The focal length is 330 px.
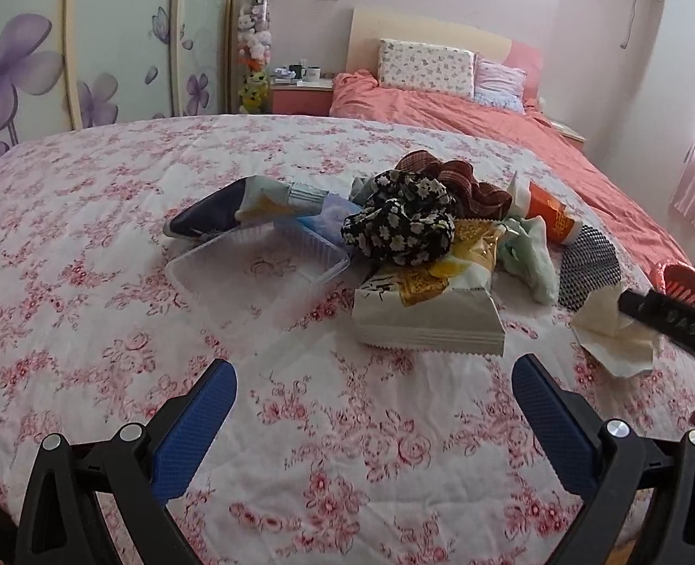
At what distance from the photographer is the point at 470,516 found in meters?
0.121

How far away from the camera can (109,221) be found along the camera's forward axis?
0.832 feet

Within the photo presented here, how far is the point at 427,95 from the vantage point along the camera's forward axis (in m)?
1.806

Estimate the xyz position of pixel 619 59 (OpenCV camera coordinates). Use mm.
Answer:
(2417, -2009, 1719)

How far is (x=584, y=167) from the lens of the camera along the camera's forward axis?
1.347m

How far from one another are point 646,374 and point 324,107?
215.6cm

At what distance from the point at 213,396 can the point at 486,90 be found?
2481mm

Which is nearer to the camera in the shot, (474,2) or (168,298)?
(168,298)

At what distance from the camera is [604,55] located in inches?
68.58

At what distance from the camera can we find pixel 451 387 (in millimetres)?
175

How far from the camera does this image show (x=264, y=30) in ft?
5.633

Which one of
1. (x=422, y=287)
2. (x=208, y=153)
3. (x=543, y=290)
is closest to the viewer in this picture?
(x=422, y=287)

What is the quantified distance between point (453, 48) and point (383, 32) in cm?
49.6

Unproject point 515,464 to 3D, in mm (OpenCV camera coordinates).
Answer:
(85, 97, 140)

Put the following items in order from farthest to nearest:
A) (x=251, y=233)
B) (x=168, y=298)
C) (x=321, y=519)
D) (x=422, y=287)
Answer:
(x=251, y=233) → (x=168, y=298) → (x=422, y=287) → (x=321, y=519)

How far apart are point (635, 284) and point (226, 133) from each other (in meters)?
0.552

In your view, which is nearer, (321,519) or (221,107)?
(321,519)

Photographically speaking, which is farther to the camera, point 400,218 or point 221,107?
point 221,107

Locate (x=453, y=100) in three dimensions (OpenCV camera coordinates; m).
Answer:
(0.657, -1.150, 1.812)

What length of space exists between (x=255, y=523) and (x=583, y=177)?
1.698 m

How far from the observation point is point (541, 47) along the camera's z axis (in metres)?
1.824

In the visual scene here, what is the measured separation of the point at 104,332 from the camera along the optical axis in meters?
0.173

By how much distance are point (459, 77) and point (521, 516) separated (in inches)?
93.60
